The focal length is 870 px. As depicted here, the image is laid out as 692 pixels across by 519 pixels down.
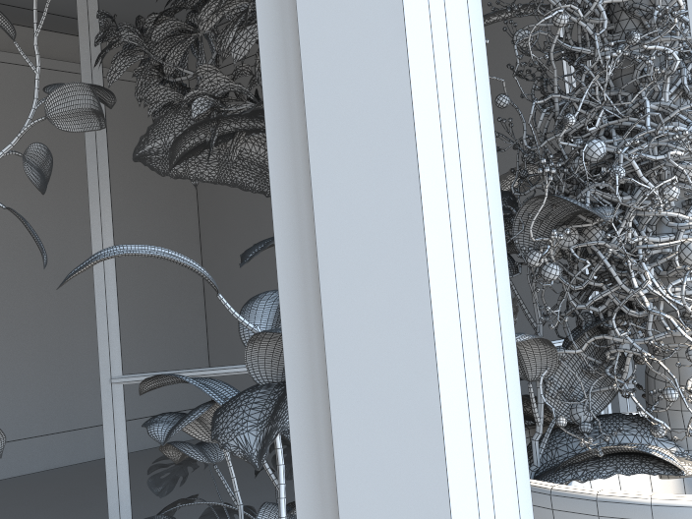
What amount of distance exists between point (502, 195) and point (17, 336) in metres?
7.29

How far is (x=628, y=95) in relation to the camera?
105 centimetres

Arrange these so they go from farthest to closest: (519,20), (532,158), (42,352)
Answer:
(42,352) > (519,20) > (532,158)

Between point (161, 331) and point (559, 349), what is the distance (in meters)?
8.17

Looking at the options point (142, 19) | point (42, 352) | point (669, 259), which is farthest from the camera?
point (42, 352)

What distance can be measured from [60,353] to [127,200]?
1704 mm

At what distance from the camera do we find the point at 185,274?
921 cm

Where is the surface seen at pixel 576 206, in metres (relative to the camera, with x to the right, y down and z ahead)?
(0.25, -0.06, 0.98)

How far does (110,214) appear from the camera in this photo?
79.8 inches

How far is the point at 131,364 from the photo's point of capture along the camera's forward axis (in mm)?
8598

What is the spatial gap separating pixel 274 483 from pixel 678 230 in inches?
20.6

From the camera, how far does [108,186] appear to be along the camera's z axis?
2.03m

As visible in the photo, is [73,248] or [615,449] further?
[73,248]

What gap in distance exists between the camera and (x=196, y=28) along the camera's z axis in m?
1.84

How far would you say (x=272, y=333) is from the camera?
0.84 meters

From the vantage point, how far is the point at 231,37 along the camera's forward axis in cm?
137

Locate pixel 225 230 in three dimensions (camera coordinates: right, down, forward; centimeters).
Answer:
(-127, -31, 912)

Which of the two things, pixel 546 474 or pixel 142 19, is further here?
pixel 142 19

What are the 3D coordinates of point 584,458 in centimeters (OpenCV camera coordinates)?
(27, 23, 103)

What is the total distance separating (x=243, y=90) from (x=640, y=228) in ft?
2.52

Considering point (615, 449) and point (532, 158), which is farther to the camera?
point (532, 158)

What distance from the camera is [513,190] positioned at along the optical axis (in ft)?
3.62

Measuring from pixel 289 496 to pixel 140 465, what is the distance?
7.35 ft
